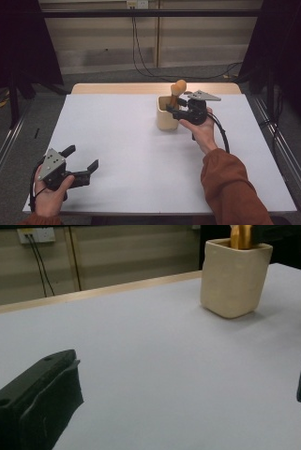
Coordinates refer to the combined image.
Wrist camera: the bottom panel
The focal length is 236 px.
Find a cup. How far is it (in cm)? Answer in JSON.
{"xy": [232, 278], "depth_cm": 34.2}
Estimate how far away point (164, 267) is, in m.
1.826
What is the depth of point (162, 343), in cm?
32.2
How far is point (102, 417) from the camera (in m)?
0.220
